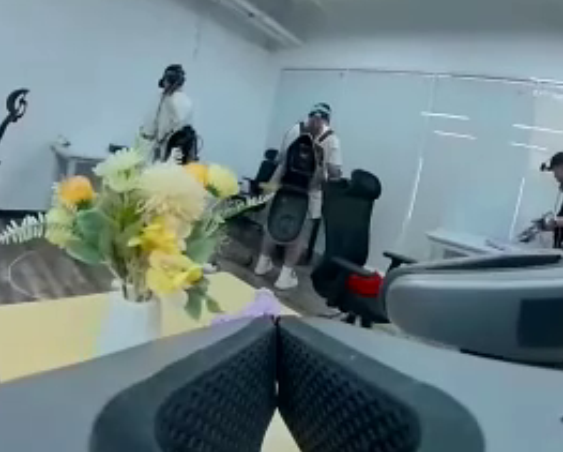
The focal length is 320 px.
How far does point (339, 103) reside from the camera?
4.327m

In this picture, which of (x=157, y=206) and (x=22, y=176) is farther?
(x=22, y=176)

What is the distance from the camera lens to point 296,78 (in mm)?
4713

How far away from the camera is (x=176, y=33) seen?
352.5 cm

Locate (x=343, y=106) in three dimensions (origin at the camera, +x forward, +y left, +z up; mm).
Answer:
(4294, -890, 1672)

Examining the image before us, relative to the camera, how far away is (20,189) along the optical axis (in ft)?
8.990

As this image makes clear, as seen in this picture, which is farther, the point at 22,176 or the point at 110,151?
the point at 110,151

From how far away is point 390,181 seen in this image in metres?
3.992

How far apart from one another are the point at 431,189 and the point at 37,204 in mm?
4446

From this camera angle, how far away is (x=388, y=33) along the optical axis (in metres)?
3.834

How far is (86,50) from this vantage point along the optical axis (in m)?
2.791

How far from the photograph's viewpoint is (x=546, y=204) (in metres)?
2.994

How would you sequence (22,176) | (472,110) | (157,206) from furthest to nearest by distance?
(472,110) → (22,176) → (157,206)

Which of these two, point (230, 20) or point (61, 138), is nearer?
point (61, 138)

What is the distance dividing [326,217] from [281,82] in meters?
3.563

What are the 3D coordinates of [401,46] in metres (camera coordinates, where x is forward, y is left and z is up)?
(3.763, -1.650, 2.367)

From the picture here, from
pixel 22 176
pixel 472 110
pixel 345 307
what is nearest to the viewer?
pixel 345 307

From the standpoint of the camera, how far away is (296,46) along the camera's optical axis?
4656 millimetres

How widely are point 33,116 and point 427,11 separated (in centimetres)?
491.7

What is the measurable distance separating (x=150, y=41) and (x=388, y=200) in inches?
140.85

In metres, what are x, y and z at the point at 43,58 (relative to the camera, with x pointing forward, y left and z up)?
(2.490, 2.400, 1.565)

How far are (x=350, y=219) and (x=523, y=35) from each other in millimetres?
3353

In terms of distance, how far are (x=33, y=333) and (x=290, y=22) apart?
545.7 cm
